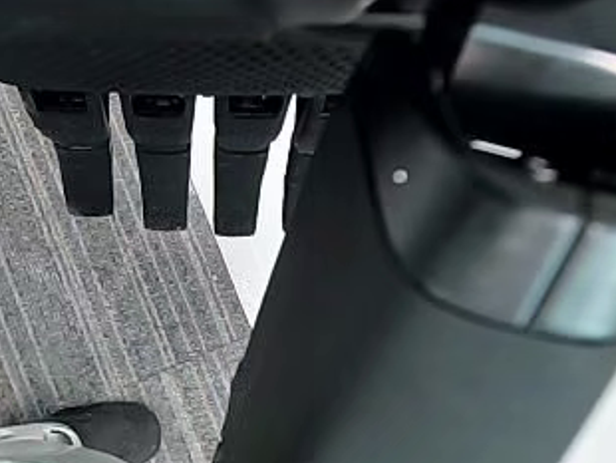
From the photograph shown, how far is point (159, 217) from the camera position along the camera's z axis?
0.596 ft

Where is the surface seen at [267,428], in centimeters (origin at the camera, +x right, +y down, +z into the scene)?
(-0.3, 1.7, 5.0)

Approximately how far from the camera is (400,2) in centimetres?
5.5

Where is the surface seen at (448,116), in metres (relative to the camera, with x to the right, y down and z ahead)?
(0.009, -0.008, 0.042)

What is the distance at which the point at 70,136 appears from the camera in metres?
0.130

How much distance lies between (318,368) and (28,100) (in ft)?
0.309

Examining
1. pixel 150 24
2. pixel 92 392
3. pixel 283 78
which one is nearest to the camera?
pixel 150 24

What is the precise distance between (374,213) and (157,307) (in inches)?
22.89

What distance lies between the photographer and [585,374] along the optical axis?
0.148 ft

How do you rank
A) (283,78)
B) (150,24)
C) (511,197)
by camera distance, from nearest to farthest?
1. (511,197)
2. (150,24)
3. (283,78)

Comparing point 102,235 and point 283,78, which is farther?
point 102,235

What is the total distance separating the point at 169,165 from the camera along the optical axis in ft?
0.507

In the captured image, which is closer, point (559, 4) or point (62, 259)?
point (559, 4)

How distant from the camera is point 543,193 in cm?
3.9

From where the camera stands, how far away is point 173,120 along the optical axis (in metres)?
0.124

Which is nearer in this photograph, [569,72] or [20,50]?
[569,72]

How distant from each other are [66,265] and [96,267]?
3.0cm

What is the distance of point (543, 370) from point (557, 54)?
23mm

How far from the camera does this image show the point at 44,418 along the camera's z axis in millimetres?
526

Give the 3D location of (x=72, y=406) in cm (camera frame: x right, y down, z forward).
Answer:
(-22.8, 17.1, 54.3)

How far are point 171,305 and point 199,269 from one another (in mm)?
50

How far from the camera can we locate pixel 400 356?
0.042 m
